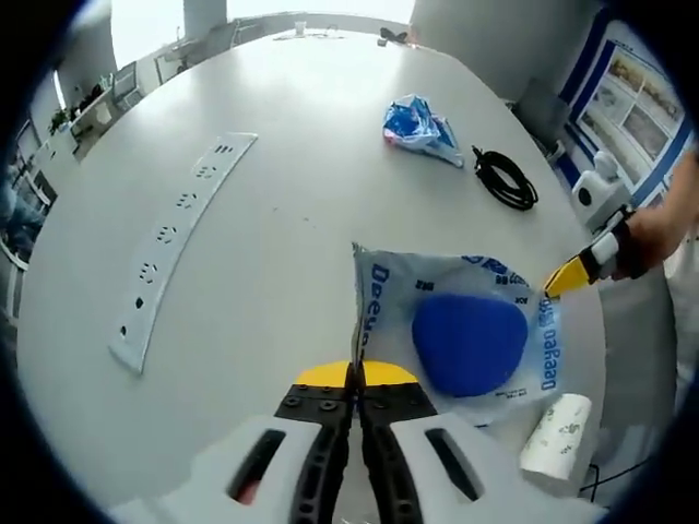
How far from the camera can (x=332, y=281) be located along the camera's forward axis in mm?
172

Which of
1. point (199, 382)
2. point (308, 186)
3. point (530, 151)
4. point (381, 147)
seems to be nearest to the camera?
point (199, 382)

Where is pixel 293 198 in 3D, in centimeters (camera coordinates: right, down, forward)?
(-5.8, -5.7, 20.3)

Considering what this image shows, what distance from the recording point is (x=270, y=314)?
15.3 centimetres

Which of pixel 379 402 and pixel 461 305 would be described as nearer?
pixel 379 402

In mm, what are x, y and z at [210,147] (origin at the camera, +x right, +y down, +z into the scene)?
(-188, -144, 227)

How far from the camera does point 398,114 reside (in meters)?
0.289

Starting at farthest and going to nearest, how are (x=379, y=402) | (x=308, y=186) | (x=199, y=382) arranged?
(x=308, y=186), (x=199, y=382), (x=379, y=402)

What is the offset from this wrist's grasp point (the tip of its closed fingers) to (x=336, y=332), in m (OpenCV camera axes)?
(-0.011, 0.001, 0.031)

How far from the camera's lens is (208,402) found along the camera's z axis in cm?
11.5

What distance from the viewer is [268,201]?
0.198 m

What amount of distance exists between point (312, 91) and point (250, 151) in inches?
8.06

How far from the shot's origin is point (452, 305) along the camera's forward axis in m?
0.152

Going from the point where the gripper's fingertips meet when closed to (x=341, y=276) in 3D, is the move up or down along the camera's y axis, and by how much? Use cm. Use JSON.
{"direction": "up", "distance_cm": 3.7}

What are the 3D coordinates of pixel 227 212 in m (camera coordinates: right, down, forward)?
(-0.119, -0.044, 0.187)

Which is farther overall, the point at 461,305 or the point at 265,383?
the point at 461,305

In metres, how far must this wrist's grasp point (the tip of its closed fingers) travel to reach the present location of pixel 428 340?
0.057

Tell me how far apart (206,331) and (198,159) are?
210 mm

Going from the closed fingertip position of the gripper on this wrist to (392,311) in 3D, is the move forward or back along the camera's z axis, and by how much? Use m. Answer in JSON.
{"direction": "forward", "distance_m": 0.022}

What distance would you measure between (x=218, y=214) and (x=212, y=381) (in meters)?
0.145

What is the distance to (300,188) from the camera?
0.210 metres

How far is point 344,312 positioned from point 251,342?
0.071 m

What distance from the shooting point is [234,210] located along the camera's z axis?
0.189 metres

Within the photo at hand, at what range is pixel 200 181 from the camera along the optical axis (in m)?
0.199

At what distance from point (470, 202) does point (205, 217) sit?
11.06 inches

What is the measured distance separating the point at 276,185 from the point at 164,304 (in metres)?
0.154

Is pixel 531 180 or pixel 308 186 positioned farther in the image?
pixel 531 180
